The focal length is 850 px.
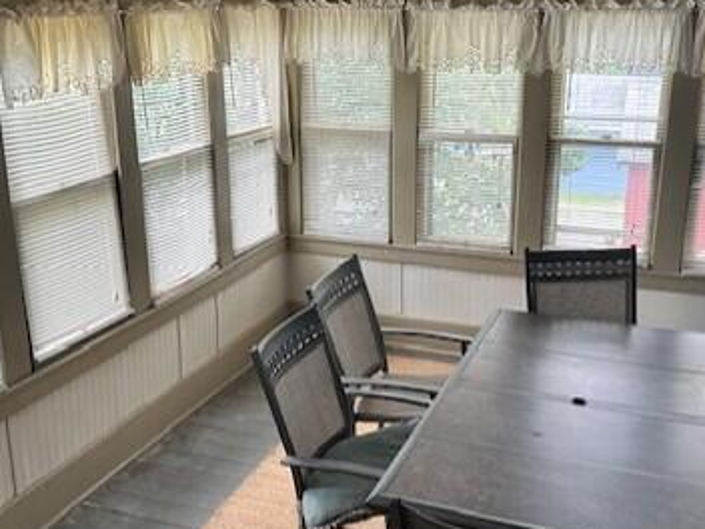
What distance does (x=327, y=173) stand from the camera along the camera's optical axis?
4.98m

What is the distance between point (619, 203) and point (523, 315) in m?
1.29

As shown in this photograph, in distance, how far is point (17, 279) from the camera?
10.3 ft

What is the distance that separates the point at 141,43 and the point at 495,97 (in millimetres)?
1886

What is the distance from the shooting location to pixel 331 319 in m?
3.28

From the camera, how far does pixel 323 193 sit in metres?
5.03

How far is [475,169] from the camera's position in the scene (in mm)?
4651

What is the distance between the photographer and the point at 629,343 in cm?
317

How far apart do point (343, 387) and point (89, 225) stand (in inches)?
49.6

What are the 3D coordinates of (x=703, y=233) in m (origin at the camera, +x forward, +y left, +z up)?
(4.30, -1.80, 0.16)

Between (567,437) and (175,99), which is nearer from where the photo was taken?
(567,437)

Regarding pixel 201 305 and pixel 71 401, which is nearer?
pixel 71 401

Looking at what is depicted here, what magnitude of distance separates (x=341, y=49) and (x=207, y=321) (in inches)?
63.4

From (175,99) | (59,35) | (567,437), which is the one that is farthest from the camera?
(175,99)

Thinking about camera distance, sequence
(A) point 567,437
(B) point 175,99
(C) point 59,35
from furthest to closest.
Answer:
(B) point 175,99
(C) point 59,35
(A) point 567,437

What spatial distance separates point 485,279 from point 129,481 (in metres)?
2.19

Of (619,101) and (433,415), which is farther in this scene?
(619,101)

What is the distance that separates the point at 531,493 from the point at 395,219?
279 cm

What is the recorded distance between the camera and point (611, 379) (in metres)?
2.88

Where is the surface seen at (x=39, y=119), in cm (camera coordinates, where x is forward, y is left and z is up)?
(318, 115, 53)

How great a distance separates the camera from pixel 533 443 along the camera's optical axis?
97.1 inches

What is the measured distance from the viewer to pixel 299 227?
5126 mm

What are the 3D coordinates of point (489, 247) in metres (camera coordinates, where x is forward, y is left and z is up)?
(4.73, -0.77, 0.09)
